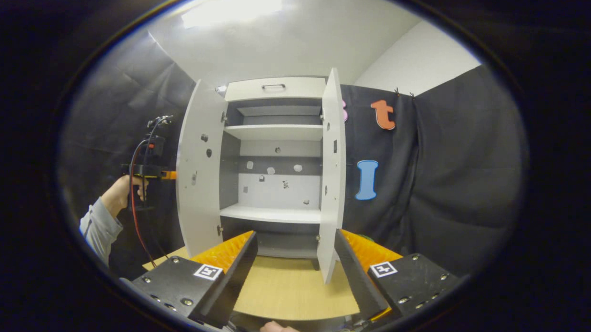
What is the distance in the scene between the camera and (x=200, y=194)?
1.641 feet

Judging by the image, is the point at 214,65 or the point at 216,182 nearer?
the point at 216,182

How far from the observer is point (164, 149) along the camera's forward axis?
830mm

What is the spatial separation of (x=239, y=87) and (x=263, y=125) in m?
0.30

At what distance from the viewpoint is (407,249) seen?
0.84 meters

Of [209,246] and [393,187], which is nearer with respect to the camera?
[209,246]

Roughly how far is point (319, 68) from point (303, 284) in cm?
300.8

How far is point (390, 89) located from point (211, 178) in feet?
6.50

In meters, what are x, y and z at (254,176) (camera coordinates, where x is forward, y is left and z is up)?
(0.943, 0.260, -0.073)

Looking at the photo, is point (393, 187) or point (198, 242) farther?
point (393, 187)

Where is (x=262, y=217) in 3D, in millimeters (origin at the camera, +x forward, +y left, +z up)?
(638, 147, -259)

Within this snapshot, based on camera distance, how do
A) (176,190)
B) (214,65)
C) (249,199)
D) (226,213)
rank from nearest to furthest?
(176,190), (226,213), (249,199), (214,65)

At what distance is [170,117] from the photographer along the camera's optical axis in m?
0.83

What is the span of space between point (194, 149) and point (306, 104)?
0.59 metres

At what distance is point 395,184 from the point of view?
3.063 ft

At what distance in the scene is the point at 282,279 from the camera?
1.734ft

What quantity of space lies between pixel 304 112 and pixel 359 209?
84.0 cm

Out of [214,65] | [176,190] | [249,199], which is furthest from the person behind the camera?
[214,65]

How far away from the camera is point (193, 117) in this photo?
1.433ft

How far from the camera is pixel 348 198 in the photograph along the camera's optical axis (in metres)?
1.01

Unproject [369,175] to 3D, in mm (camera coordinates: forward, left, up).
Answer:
(985, -523, -72)

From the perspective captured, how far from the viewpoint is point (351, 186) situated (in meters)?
1.01

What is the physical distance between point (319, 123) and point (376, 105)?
1.734 ft
